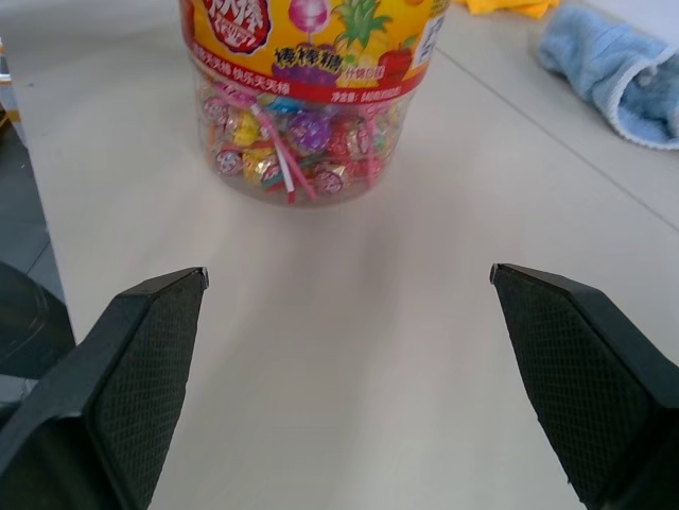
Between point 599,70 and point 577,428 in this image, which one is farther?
point 599,70

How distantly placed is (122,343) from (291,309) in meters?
0.144

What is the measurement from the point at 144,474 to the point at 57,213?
0.641ft

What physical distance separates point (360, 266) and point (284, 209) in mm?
56

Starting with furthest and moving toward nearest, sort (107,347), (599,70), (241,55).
(599,70) > (241,55) > (107,347)

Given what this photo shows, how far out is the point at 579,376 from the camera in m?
0.068

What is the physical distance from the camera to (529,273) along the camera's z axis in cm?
8.9

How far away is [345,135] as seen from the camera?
0.210m

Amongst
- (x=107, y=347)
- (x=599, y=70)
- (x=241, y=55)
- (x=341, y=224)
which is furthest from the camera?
(x=599, y=70)

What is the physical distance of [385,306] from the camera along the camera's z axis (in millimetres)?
214

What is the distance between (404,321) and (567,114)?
281mm

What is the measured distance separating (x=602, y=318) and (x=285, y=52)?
151 millimetres

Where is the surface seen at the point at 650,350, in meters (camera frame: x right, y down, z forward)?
(0.047, 0.014, 0.062)

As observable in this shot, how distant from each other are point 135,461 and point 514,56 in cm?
48.6

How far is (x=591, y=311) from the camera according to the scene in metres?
0.069

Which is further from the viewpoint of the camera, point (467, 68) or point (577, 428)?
point (467, 68)

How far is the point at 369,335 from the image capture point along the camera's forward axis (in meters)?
0.202

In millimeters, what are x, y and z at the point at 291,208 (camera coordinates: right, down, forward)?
(-25, -26, 244)

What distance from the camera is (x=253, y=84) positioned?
184mm

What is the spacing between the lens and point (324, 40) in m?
0.164

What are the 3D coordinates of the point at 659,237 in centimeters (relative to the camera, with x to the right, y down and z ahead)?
(22.5, -1.1, 28.6)

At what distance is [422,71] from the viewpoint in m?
0.202

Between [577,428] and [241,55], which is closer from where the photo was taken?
[577,428]
